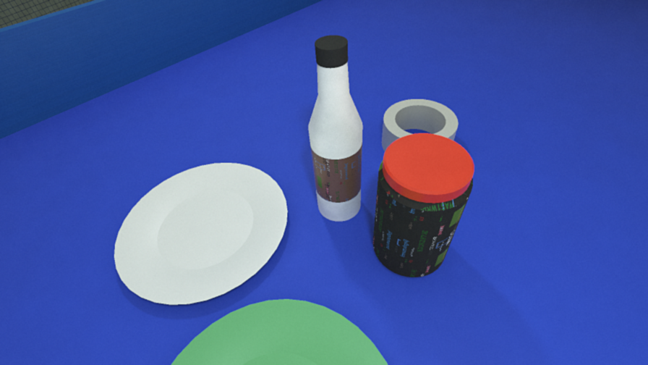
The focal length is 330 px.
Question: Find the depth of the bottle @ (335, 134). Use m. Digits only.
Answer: 0.339

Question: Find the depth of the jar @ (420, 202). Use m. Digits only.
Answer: 0.288

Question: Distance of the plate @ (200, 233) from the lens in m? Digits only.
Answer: 0.441

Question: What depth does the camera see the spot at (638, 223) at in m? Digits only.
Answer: 0.413

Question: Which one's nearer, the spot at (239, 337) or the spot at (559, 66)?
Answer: spot at (239, 337)

